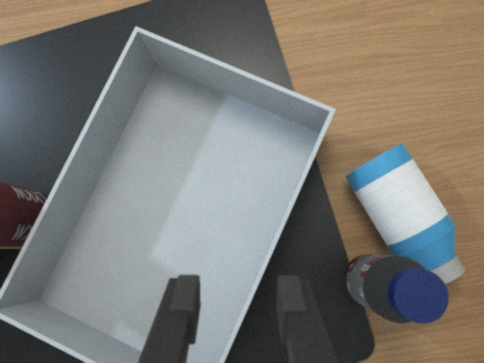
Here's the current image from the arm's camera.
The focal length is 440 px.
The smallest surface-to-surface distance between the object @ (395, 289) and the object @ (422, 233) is 4 mm.
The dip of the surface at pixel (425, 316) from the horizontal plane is 0 deg.
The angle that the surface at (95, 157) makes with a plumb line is 0 deg.
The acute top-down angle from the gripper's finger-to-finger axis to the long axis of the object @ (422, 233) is 60 deg.
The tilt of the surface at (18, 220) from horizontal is 90 deg.
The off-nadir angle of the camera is 9 deg.
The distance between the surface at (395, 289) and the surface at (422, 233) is 95 mm.
